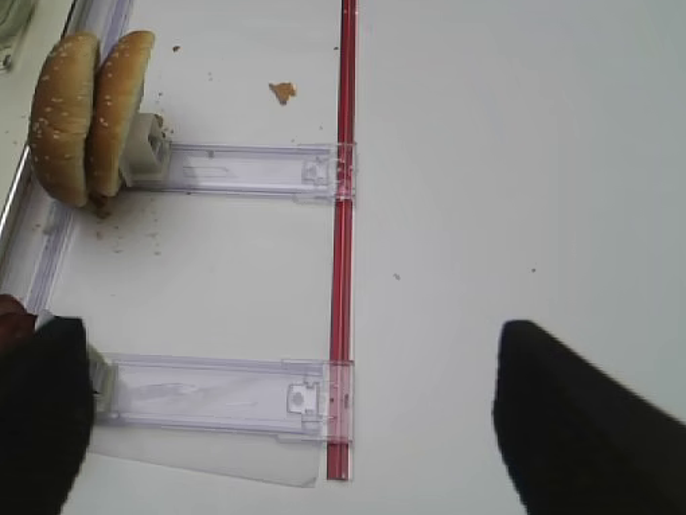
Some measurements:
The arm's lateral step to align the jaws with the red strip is 2.9cm to the right.
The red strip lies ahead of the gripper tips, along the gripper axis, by 24.1cm.
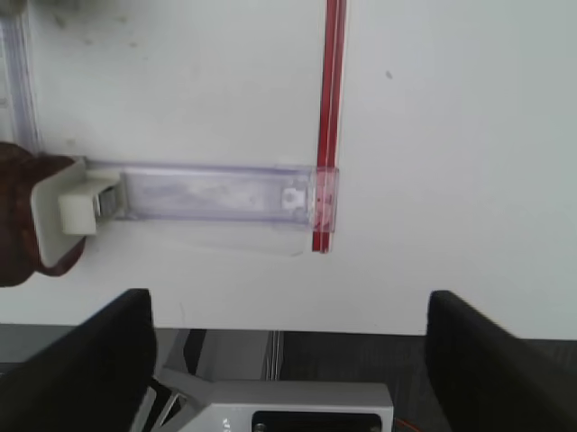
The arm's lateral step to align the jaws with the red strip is 2.3cm to the right.
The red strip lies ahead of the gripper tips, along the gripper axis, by 14.4cm.
